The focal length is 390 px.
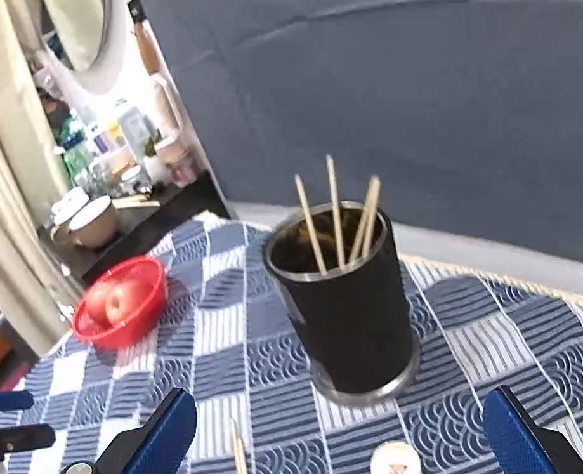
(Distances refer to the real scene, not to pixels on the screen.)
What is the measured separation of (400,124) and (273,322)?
29.0cm

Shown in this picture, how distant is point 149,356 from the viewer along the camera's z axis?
50.1 centimetres

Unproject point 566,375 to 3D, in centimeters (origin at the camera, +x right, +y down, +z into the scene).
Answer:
(25.8, 12.5, 28.3)

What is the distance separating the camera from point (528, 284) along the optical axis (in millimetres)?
392

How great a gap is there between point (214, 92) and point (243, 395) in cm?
49.9

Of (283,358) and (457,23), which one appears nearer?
(457,23)

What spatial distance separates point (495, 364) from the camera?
0.33 meters

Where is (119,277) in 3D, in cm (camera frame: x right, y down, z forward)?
(-29.3, 6.1, 61.8)

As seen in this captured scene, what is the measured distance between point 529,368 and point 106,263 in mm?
703

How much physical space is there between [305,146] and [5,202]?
37.27 inches

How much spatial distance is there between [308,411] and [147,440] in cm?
30.8

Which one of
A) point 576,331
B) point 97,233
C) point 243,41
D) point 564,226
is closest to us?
point 576,331

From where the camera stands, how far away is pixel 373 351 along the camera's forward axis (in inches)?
12.38

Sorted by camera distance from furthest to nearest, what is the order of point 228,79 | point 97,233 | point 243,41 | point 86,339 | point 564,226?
point 97,233 > point 228,79 > point 243,41 > point 86,339 > point 564,226

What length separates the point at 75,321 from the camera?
545mm

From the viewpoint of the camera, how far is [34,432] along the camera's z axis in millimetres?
203

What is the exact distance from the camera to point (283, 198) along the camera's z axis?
709mm

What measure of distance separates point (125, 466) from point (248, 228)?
2.031ft

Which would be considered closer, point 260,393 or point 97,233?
point 260,393

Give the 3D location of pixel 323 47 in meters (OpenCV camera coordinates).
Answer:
(0.035, -0.240, 0.450)

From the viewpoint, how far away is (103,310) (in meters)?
0.54

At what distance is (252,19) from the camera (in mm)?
493

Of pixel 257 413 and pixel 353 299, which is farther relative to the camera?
pixel 257 413
